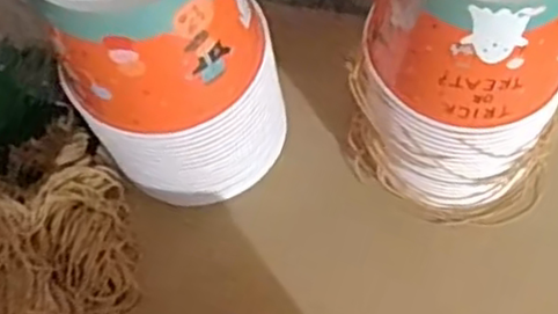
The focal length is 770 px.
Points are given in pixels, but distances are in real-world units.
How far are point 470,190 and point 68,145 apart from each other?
1.176 ft

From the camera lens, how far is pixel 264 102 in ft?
2.15

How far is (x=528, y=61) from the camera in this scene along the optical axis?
501 mm

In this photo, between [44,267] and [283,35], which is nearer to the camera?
[44,267]

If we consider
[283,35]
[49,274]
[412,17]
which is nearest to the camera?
[412,17]

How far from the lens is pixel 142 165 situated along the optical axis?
2.135 ft

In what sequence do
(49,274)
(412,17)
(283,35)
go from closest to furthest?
(412,17), (49,274), (283,35)

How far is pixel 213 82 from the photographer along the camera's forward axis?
0.59 meters

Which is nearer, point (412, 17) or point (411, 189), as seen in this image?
point (412, 17)

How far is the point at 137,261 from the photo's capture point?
0.69 metres

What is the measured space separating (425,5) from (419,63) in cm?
5.0

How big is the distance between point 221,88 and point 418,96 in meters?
0.15

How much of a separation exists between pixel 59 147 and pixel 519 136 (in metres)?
0.41

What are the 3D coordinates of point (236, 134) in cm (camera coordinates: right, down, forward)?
(-3.3, -1.8, 64.7)

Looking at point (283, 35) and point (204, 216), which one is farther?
point (283, 35)

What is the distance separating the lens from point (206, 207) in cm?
71.7

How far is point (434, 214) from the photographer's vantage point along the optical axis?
697mm

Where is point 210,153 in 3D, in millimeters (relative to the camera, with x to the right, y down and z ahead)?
(-54, -3, 644)

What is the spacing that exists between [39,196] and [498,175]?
1.276 feet

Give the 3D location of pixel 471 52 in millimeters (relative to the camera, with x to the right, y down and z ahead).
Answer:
(126, -69, 491)

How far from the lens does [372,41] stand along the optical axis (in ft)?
1.93

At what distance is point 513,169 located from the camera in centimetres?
64.1

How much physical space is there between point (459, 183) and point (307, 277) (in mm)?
163
